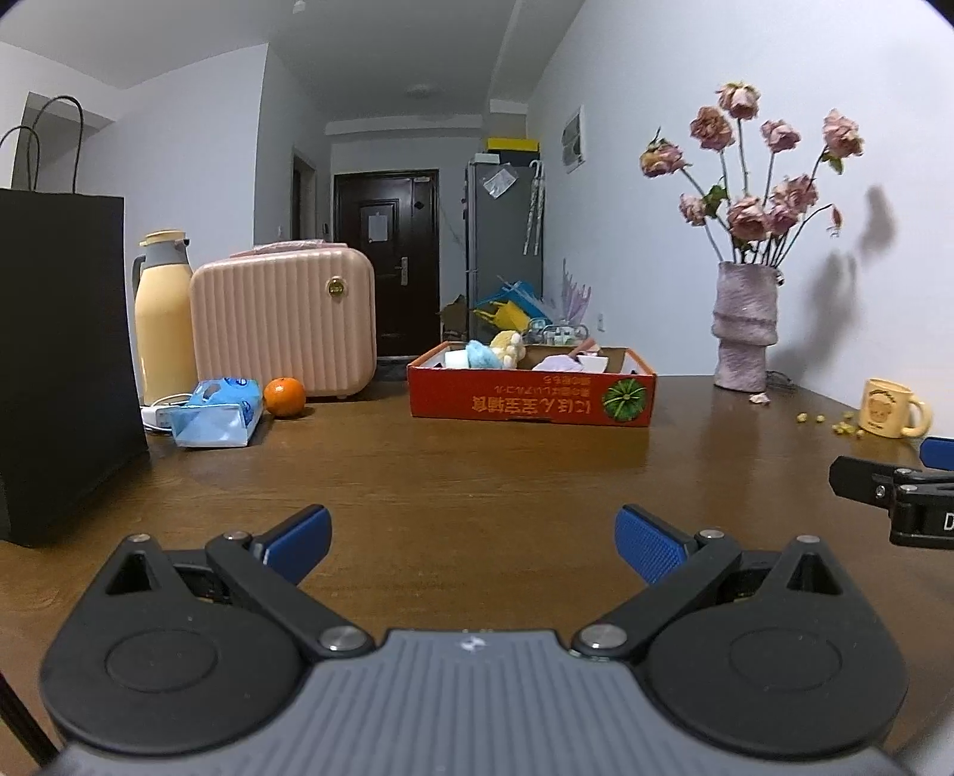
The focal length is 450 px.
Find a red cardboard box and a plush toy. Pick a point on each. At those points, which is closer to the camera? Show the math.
Red cardboard box: pixel (618, 397), depth ≈ 55.6 cm
Plush toy: pixel (514, 351), depth ≈ 74.0 cm
Compare the depths: 55.6 < 74.0
Answer: red cardboard box
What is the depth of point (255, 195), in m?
2.468
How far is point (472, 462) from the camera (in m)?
0.466
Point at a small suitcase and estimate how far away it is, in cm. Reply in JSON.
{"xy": [283, 308], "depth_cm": 63.2}
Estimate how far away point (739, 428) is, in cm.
55.2
